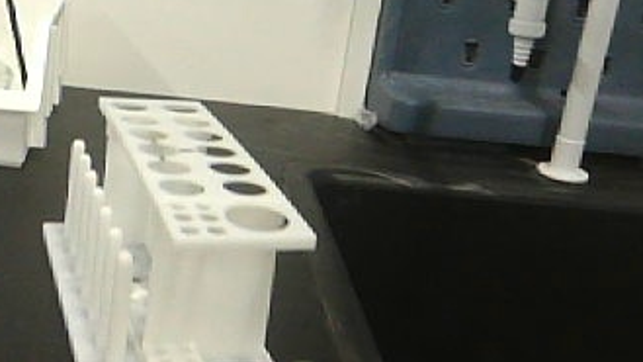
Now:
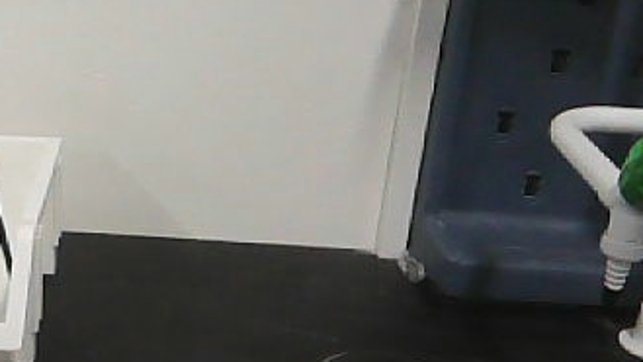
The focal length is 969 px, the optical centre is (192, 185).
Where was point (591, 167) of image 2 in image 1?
out of view
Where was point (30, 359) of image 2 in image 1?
[42, 140]
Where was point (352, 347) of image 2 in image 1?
[312, 160]
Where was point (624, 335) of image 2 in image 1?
[542, 165]
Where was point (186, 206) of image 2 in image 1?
[173, 67]
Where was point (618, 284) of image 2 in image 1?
[523, 60]
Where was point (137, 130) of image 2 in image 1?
out of view
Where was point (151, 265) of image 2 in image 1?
hidden
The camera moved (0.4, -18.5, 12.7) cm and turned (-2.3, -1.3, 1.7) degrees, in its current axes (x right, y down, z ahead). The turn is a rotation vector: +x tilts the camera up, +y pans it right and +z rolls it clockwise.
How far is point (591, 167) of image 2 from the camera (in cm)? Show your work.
Match in image 1: out of view, so can't triangulate
Depth ≈ 60.8 cm
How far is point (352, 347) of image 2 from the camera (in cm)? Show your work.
Match in image 1: (312, 160)
Lens distortion: small
Corrected for the turn = (312, 160) rotated by (2.3, 1.3, -1.7) degrees = (333, 117)
Shift in y = 117 - 347 = -230 px
Pixels from centre = 117 - 185 = -68 px
Depth = (focal length * move down - pixels from centre * move ahead) / shift = (969 * (-18.5) - (-68) * 12.7) / (-230) = (-17926.5 - (-863.6)) / (-230) = -17062.9 / (-230) = 74.2 cm
